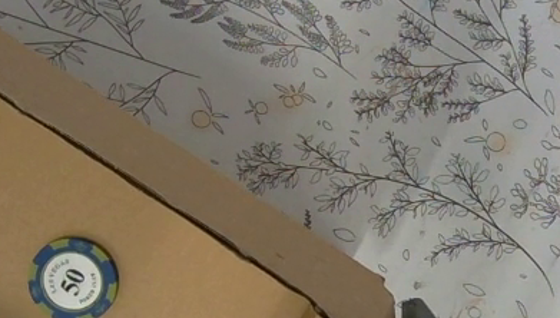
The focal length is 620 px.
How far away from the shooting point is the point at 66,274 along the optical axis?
292 millimetres

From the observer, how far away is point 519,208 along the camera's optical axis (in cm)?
27.6

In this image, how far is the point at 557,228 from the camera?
0.274 meters

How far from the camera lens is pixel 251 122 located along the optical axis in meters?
0.292

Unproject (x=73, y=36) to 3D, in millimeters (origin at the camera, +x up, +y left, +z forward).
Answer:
(53, 89, 301)

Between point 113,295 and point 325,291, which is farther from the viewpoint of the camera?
point 113,295

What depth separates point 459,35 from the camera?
0.917 ft

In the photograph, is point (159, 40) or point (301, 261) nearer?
point (301, 261)

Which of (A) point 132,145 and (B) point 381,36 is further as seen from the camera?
(B) point 381,36

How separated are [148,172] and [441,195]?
0.181 metres

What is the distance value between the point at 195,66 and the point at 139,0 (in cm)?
3.7

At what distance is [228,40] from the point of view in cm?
29.3

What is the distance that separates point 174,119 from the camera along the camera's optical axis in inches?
11.66

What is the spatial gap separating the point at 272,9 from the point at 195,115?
0.059 meters

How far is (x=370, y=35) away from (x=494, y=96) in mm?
63

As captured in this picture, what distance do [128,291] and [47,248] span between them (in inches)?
1.54

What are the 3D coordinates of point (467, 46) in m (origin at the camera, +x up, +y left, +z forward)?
(0.051, -0.086, 0.279)

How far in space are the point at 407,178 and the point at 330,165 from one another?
3.6 cm

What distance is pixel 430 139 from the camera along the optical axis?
28.2cm

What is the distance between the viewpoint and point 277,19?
290 millimetres

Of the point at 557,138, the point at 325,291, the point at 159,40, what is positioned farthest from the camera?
the point at 159,40

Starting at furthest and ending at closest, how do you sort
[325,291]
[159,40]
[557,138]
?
[159,40]
[557,138]
[325,291]

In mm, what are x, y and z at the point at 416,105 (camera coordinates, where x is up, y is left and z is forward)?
(25, -63, 282)
